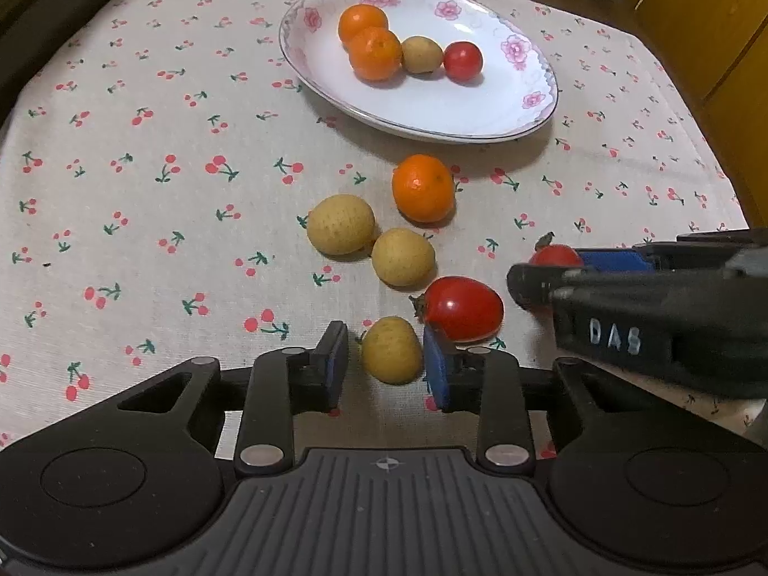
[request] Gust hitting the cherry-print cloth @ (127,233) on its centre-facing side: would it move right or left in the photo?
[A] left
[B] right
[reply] A
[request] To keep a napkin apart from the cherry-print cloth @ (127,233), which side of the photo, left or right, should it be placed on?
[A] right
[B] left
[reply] A
